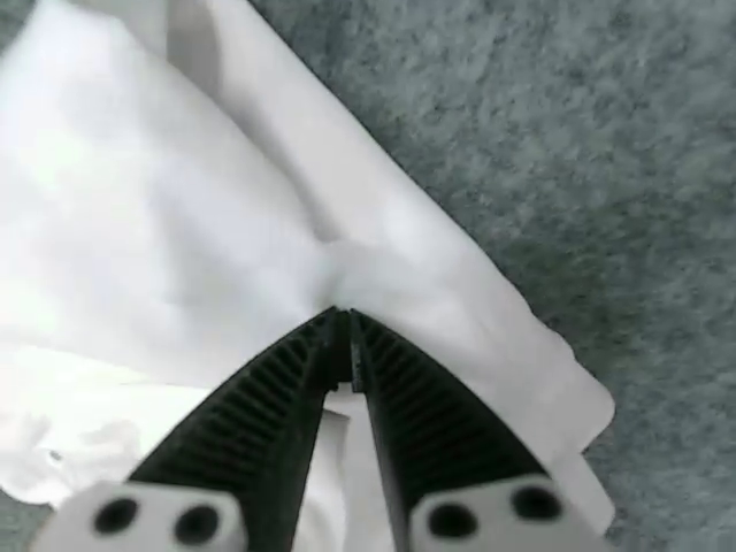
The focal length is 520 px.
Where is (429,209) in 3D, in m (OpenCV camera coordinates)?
(0.016, -0.014, 0.124)

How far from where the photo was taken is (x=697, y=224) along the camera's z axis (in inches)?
4.86

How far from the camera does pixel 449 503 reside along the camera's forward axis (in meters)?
0.075

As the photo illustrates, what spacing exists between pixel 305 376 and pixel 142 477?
3.5 cm

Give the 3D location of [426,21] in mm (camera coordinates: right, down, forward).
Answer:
(13, -50, 107)

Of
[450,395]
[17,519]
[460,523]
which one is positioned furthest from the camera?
[17,519]

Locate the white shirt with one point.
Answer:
[173,208]

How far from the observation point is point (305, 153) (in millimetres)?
121

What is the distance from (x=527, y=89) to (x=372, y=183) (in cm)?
3.9

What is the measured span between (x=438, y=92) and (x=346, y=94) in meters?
0.020

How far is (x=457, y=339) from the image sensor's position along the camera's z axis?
134mm

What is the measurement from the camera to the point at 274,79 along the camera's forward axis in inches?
4.50

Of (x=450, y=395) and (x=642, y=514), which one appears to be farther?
(x=642, y=514)

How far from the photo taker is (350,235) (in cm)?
12.8

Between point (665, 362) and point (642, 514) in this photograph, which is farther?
point (642, 514)

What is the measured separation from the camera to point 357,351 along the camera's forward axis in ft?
0.403

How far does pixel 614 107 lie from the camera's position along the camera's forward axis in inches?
4.42
